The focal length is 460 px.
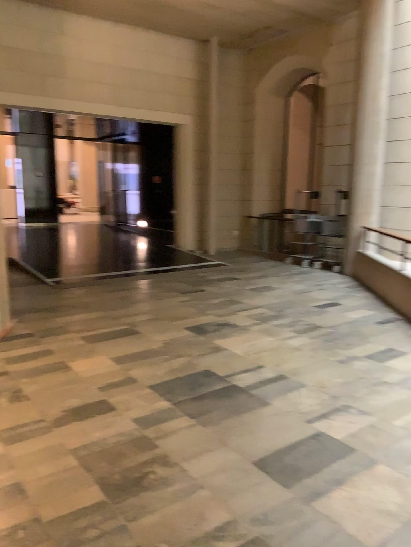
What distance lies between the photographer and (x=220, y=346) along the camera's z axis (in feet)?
14.6

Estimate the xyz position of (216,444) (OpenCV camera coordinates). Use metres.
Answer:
(0.06, 1.04, 2.74)

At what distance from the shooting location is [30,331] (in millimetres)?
4742

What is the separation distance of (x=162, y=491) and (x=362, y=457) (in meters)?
1.15

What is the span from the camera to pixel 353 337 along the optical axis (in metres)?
4.68

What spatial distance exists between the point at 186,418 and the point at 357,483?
1.14 m

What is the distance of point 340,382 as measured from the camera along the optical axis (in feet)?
11.9

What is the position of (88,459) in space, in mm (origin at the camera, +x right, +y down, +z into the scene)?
(-670, 1061, 2582)

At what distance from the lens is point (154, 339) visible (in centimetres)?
461

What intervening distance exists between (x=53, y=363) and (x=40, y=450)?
1.36 m

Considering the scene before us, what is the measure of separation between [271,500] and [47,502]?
1.10 metres

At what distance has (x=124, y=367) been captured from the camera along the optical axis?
3900 mm

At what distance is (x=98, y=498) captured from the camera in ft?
7.45

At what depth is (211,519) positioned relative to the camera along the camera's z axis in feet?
6.95

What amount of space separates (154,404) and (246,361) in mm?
1102

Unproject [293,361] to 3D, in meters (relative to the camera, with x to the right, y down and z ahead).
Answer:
(0.77, 0.80, 4.07)

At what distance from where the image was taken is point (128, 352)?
4.25m
